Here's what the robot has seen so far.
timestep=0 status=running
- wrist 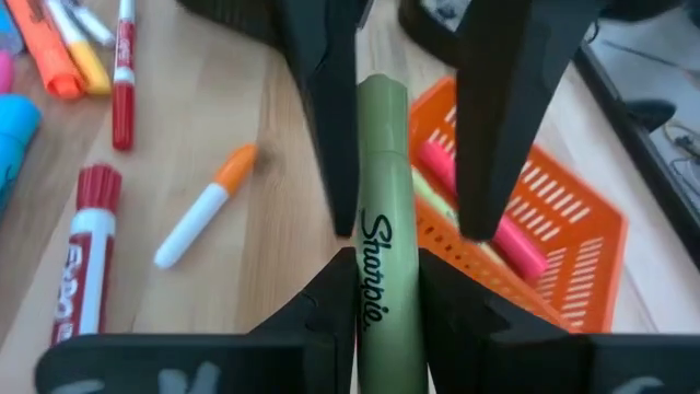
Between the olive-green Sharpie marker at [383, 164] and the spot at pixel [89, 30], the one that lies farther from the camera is the spot at pixel [89, 30].
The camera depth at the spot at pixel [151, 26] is 25.5 cm.
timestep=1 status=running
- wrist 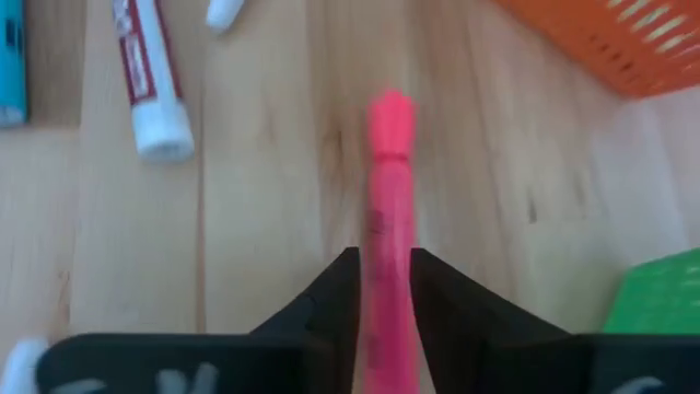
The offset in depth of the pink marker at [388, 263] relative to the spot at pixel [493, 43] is -4.3 cm.
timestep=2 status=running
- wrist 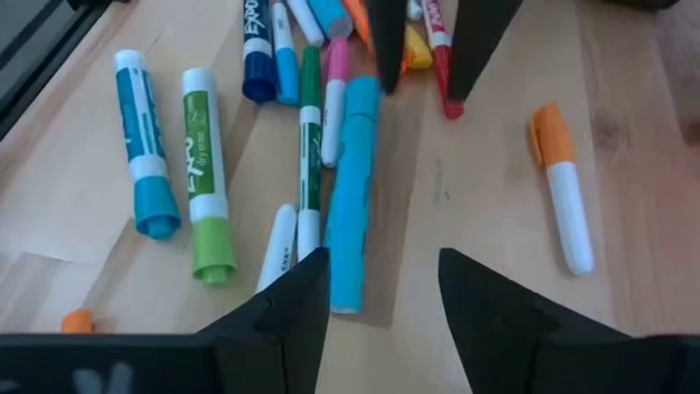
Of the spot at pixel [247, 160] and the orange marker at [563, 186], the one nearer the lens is the orange marker at [563, 186].
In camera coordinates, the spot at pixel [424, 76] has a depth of 20.5 cm.
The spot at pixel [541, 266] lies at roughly 15.1 cm from the camera.
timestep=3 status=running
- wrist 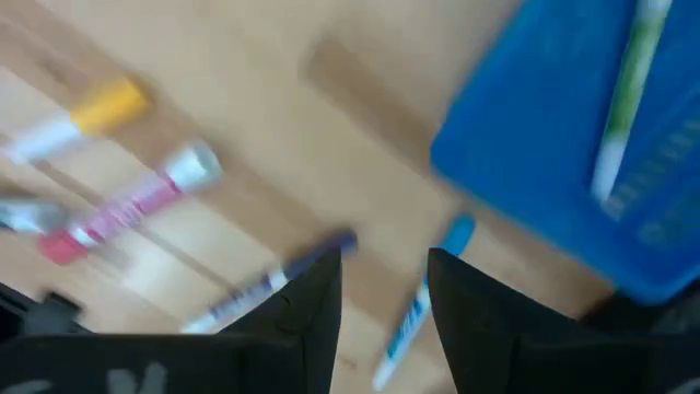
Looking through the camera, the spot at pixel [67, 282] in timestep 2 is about 15.7 cm away.
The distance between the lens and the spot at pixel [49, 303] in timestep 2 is 15.3 cm.
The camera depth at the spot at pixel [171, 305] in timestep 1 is 12.3 cm.
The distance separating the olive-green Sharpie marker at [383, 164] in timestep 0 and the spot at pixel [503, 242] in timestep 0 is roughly 17.6 cm.
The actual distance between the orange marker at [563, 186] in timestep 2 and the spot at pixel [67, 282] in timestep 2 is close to 22.7 cm.
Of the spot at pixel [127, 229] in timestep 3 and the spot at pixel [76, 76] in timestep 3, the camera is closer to the spot at pixel [76, 76] in timestep 3.
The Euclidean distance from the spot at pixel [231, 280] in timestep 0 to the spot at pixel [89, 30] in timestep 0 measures 19.1 cm.
